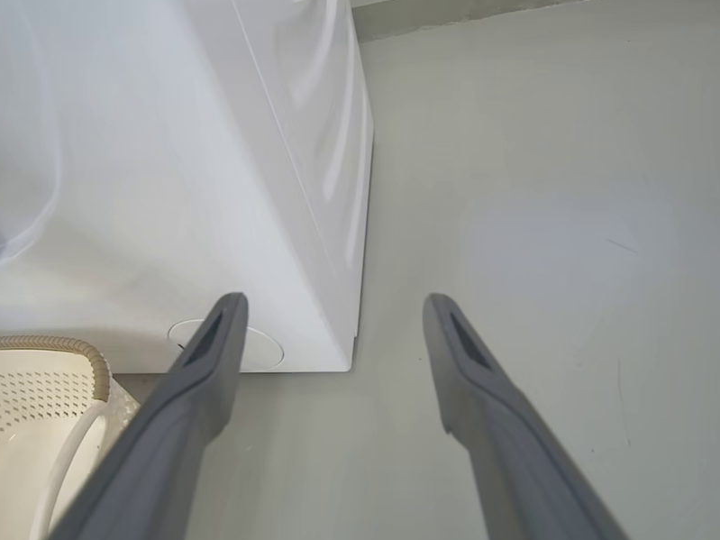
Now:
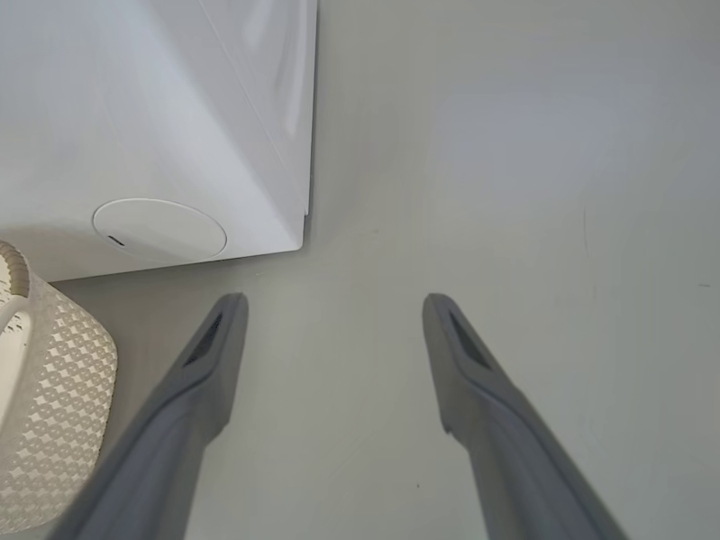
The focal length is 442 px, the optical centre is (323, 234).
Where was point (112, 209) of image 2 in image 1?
[188, 324]
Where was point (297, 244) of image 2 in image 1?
[347, 366]
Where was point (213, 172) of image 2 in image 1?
[285, 305]
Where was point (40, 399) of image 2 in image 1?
hidden
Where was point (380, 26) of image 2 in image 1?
[427, 164]
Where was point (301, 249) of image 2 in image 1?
[349, 370]
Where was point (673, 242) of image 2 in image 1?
[702, 403]
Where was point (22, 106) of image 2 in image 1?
[143, 246]
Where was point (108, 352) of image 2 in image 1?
hidden
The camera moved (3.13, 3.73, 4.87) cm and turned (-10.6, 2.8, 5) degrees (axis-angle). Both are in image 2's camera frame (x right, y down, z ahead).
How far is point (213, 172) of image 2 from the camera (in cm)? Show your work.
Same point in image 1: (285, 305)
Lens distortion: small
Without the rotation = (285, 305) rotated by (10.6, -2.8, -5) degrees = (266, 227)
Shift in y = 227 - 172 = 55 px
Pixels from centre = 227 - 234 = -7 px
Depth = (focal length * move down - pixels from centre * move ahead) / shift = (442 * 3.73 - (-7) * 4.87) / 55 = (1648.66 - (-34.09)) / 55 = 1682.75 / 55 = 30.6 cm
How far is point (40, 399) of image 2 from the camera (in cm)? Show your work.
Same point in image 1: hidden, so can't triangulate
Depth by eye ~ 30.7 cm
